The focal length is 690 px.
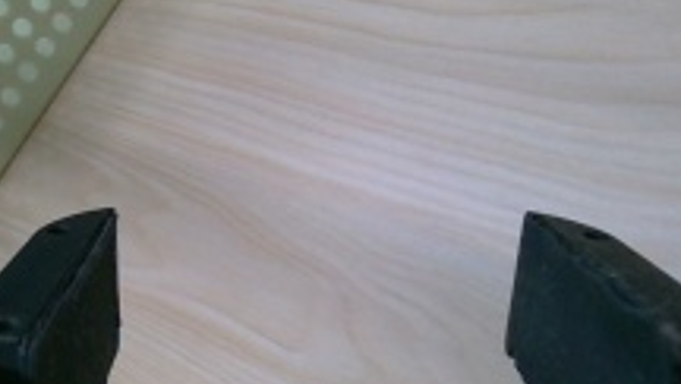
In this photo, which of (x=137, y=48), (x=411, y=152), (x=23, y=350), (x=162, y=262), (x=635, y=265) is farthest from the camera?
(x=137, y=48)

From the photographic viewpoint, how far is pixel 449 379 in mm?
203

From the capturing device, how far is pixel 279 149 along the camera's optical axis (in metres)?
0.266

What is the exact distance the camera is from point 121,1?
1.155 feet

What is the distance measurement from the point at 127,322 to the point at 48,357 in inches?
7.86

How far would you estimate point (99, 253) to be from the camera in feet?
0.286

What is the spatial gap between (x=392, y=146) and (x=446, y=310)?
63 millimetres

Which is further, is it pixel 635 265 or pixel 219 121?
pixel 219 121

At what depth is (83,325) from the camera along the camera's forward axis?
79mm

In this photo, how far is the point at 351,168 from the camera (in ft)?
0.815

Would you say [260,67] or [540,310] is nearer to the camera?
[540,310]

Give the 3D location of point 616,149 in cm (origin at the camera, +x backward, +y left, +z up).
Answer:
(-21.6, -8.0, 1.2)

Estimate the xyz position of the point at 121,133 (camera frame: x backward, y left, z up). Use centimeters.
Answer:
(-30.6, 10.1, 2.7)

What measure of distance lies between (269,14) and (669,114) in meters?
0.164

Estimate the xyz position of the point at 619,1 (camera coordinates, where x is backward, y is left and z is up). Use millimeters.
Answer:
(-238, -90, 62)

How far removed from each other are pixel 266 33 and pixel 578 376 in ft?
0.777

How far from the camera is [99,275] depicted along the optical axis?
3.43 inches

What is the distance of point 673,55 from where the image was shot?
223 mm

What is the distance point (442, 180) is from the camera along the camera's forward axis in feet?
0.763

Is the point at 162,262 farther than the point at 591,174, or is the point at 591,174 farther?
the point at 162,262

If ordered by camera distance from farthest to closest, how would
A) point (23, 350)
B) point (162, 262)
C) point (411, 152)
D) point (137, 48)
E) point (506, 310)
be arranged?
point (137, 48) → point (162, 262) → point (411, 152) → point (506, 310) → point (23, 350)

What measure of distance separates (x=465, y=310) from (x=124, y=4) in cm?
24.5

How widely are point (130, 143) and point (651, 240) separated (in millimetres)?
208
